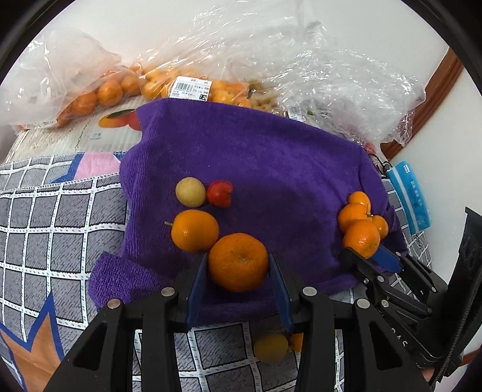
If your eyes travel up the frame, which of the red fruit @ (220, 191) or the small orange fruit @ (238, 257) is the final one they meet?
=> The red fruit
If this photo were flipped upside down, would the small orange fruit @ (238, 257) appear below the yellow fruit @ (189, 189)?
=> No
